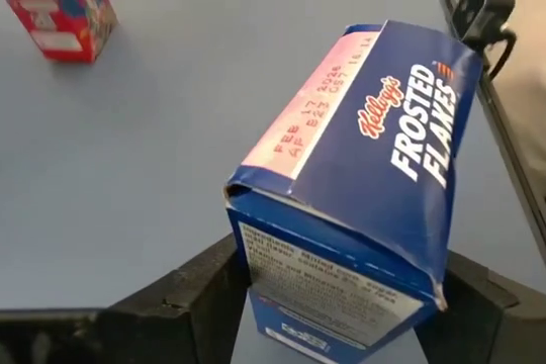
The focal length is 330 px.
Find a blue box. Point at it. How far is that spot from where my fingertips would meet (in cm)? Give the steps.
Where the fingertips would meet: pixel (322, 242), depth ≈ 11.0 cm
Blue box: pixel (360, 172), depth ≈ 7.0 cm
Forward = object depth − fingertip depth = 7.0 − 11.0 = -4.0 cm
Right of the fingertips ≈ 0.5 cm
Down from the fingertips ≈ -2.2 cm
Distance = √(forward² + right² + down²) = √((-4.0)² + 0.5² + (-2.2)²) = 4.6 cm
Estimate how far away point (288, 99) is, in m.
0.28
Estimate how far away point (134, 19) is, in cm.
33.5
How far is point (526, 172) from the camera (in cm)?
24.9
